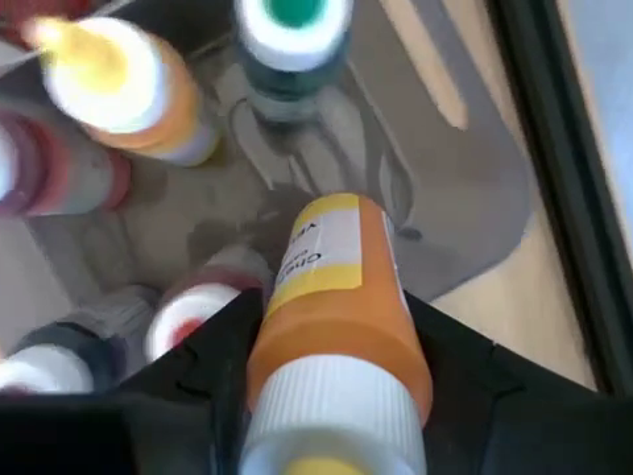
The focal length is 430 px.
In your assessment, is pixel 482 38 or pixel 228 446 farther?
pixel 482 38

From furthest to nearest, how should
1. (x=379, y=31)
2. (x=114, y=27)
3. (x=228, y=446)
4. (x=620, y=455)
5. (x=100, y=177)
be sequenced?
(x=379, y=31)
(x=100, y=177)
(x=114, y=27)
(x=228, y=446)
(x=620, y=455)

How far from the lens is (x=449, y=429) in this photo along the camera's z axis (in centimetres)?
7.5

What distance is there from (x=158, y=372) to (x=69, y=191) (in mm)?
113

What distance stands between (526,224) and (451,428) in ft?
0.555

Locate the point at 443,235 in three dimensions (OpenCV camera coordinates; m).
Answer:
(0.062, -0.001, 0.215)

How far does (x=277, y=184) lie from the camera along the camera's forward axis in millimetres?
209

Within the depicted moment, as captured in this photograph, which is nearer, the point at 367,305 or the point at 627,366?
the point at 367,305

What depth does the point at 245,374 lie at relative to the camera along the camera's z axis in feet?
0.256

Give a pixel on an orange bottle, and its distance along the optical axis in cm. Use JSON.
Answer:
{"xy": [327, 310], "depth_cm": 7.5}

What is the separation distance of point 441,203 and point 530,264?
55mm

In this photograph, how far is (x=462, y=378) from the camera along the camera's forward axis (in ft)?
0.229

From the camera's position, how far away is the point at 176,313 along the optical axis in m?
0.118

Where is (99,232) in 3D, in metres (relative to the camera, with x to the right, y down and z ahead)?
(-0.108, -0.002, 0.205)

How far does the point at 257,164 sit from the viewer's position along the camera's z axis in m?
0.207

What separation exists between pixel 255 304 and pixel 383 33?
163 mm

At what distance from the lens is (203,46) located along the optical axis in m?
0.200

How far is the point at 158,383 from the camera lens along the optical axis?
0.195 ft
